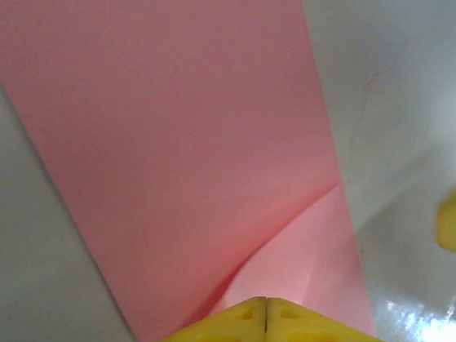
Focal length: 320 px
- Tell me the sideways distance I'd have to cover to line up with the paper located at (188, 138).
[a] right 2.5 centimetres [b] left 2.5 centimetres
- b
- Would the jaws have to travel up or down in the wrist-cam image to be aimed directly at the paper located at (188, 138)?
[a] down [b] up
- b
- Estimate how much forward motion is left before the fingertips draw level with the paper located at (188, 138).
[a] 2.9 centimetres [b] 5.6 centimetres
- a
